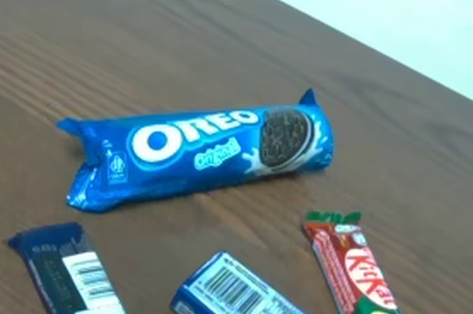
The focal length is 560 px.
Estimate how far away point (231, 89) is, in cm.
42.9
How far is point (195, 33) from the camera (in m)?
0.474
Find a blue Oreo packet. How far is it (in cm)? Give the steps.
Pixel: (168, 154)
Opposite edges: (193, 111), (202, 189)
Apparent size = sqrt((202 - 193)^2 + (189 - 111)^2) = 79 px
Real size ≈ 4.5 cm
Depth = focal length * real size / apparent size = 560 * 4.5 / 79 = 31.9 cm
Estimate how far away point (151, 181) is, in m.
0.300
